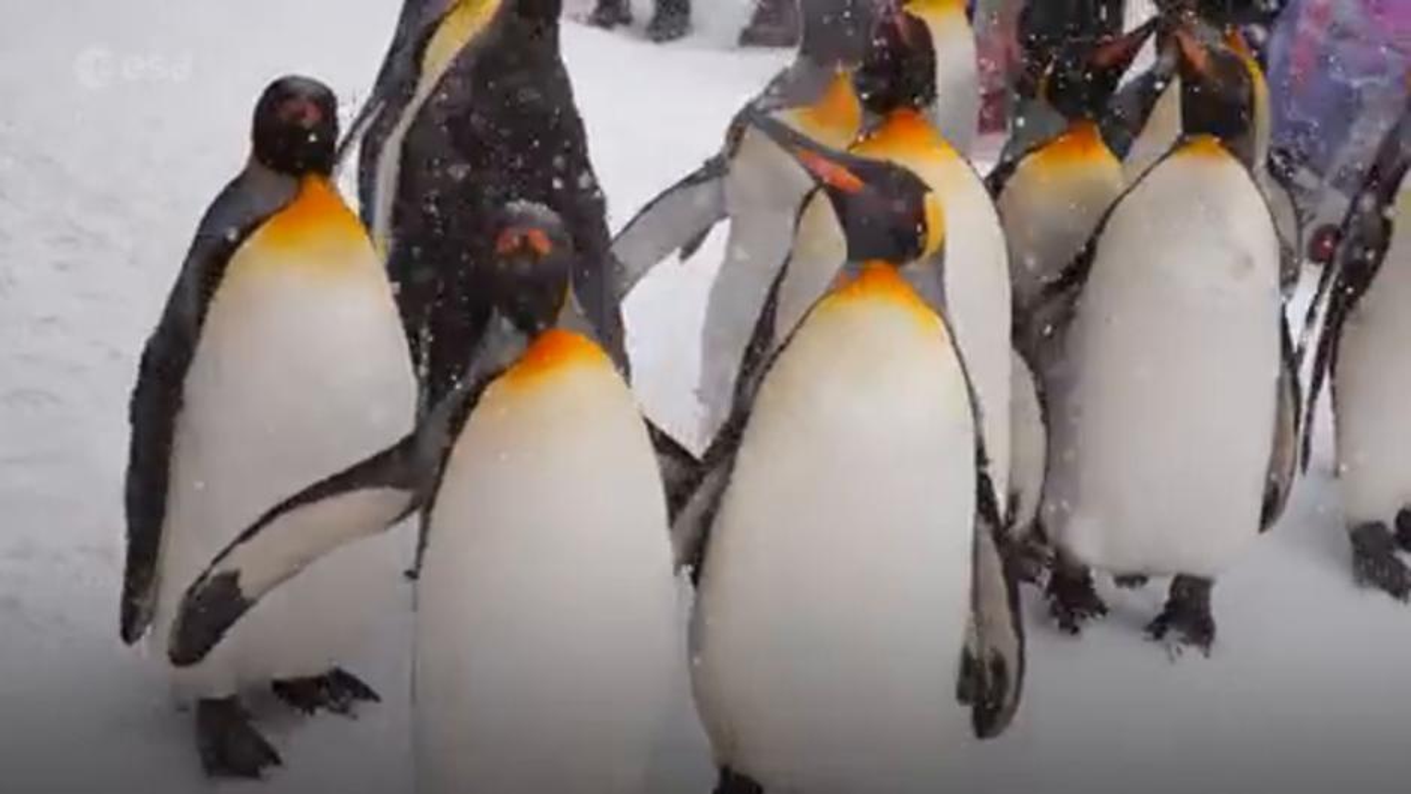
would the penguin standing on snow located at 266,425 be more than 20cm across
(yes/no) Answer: yes
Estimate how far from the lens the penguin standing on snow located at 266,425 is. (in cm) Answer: roughly 384cm
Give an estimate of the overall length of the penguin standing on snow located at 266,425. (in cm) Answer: roughly 85cm
